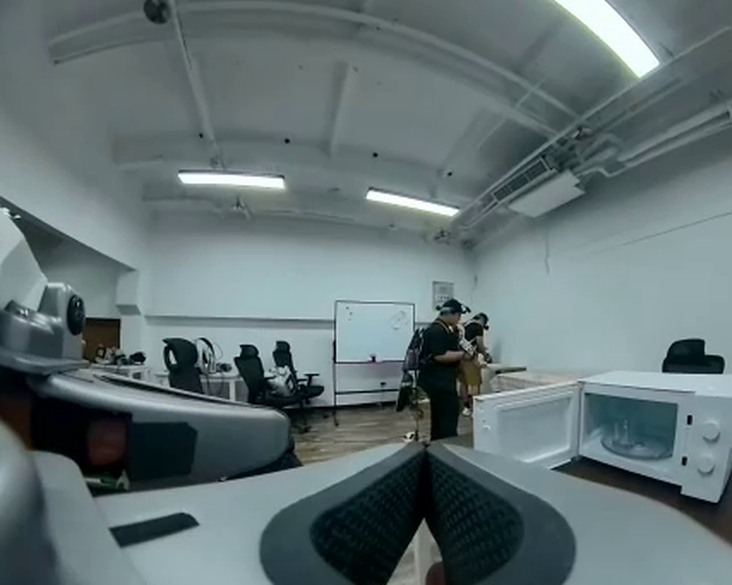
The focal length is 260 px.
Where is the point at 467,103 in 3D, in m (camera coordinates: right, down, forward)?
(0.916, -1.967, 2.253)

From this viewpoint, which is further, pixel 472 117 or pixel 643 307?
pixel 472 117

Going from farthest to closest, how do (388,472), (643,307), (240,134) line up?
(240,134) > (643,307) > (388,472)

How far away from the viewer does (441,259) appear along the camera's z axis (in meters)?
4.688

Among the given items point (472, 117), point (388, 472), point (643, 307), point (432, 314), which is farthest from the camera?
point (432, 314)

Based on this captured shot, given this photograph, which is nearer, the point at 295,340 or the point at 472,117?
the point at 472,117

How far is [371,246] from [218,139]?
2670 mm

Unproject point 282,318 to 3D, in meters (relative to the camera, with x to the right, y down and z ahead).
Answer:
(-1.286, 0.374, 4.015)

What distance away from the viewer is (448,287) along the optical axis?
4.630 metres

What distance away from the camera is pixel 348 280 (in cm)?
428.8

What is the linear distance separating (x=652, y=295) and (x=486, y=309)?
110.21 inches

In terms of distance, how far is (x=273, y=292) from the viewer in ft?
13.310

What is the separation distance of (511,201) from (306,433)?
12.570ft

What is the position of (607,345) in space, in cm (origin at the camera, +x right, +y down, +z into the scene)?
(253.6, 51.8, 195.9)

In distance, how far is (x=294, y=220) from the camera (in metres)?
4.280

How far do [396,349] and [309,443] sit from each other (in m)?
1.842

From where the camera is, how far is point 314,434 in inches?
111.57

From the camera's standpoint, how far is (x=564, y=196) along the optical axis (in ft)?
8.132

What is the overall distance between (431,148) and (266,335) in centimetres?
343.9

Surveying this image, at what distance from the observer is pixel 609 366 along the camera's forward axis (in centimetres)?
189.6

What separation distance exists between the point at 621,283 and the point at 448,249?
3.132 meters

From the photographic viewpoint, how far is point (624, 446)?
1.376ft

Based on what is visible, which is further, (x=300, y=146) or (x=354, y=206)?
(x=354, y=206)
